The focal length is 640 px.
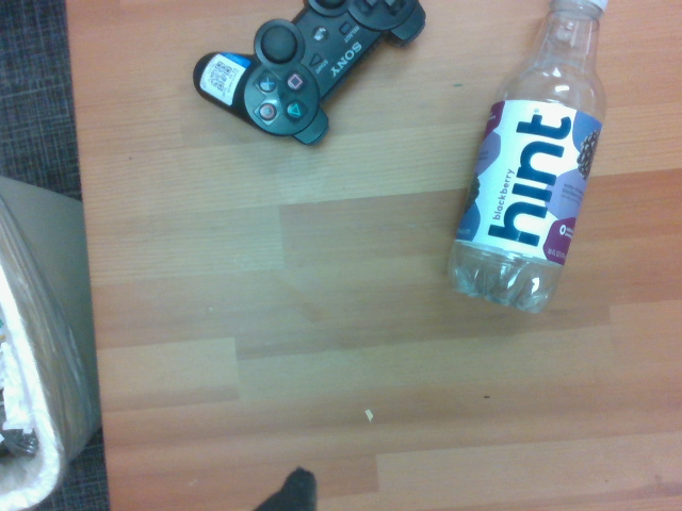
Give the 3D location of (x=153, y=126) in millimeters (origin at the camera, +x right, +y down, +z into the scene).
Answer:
(-122, -86, 425)

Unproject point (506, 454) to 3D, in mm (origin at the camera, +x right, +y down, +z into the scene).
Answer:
(107, 128, 419)

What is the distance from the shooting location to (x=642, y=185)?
42.1 centimetres

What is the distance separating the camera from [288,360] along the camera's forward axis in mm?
421

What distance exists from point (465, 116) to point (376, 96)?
5.9 cm

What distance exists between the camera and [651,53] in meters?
0.420

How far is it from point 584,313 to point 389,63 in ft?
0.677

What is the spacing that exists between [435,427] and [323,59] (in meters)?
0.244

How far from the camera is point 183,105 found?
42.5cm

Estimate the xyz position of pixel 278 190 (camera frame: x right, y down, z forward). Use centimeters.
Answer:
(-4.1, -4.4, 42.4)

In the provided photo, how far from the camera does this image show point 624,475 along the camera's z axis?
0.418m

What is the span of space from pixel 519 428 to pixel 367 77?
249 mm

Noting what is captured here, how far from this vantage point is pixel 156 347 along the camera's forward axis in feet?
1.384

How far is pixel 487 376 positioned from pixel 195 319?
0.194 meters

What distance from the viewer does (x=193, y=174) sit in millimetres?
424

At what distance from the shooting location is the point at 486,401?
420mm

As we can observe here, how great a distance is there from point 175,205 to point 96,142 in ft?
0.218

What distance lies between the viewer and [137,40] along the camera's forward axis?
16.80 inches
